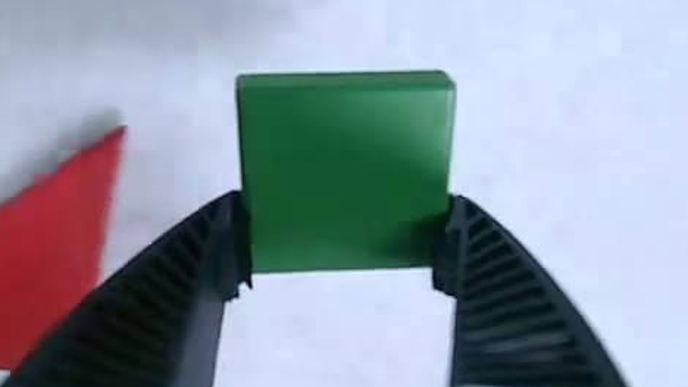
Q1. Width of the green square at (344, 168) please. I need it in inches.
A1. 1.5 in.

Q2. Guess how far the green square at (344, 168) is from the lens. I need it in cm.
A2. 12.0 cm.

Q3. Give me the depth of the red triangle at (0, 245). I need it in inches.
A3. 6.3 in.

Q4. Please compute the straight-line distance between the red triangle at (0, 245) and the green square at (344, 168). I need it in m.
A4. 0.093 m.

